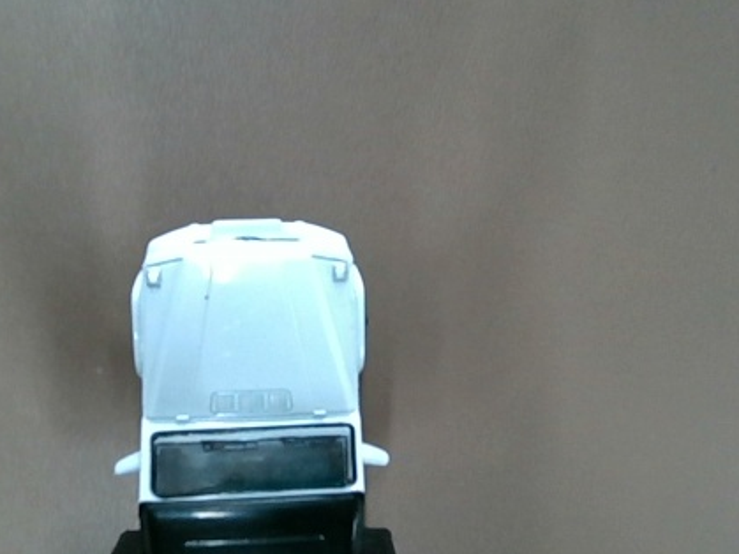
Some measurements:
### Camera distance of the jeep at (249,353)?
Roughly 5.5 inches from the viewpoint.

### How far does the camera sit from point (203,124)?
I'd estimate 6.4 inches.

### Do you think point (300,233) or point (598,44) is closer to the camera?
That would be point (300,233).

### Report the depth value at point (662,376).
Roughly 7.8 inches from the viewpoint.

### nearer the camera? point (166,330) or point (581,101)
Point (166,330) sits closer.

